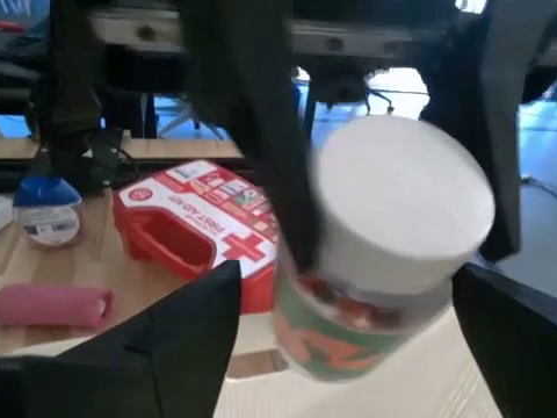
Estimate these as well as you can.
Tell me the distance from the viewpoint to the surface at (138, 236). Looks like 47.5 centimeters.
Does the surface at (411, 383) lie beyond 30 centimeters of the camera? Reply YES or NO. YES
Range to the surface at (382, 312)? The camera is 10.4 centimeters from the surface at (382, 312).
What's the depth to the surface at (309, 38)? 13.0 centimeters or so.
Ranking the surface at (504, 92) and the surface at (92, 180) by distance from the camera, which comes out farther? It would be the surface at (92, 180).
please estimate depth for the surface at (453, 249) The camera is 9.0 centimeters from the surface at (453, 249).
